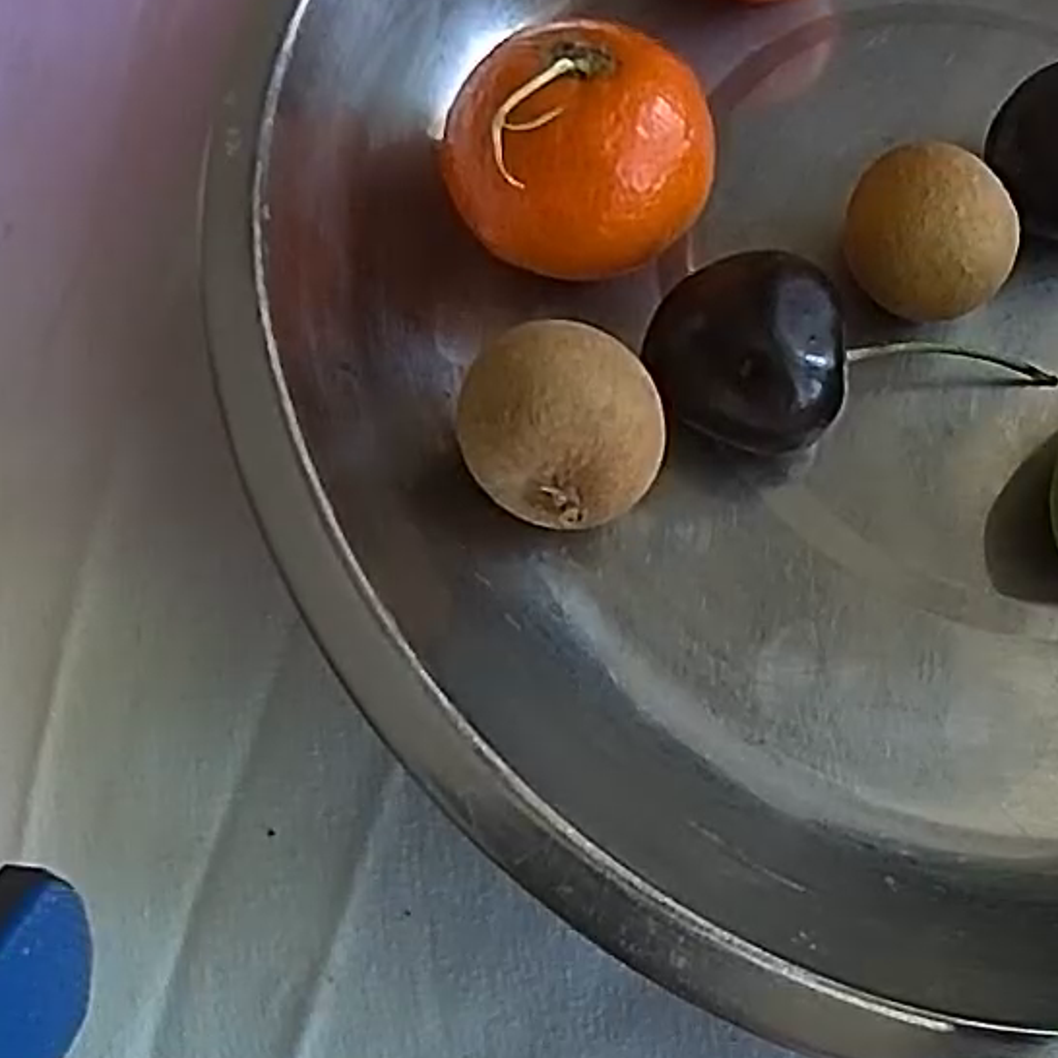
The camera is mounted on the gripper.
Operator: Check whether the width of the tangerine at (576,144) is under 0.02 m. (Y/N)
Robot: N
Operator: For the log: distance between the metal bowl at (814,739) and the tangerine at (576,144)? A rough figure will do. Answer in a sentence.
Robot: I get 0.09 m.
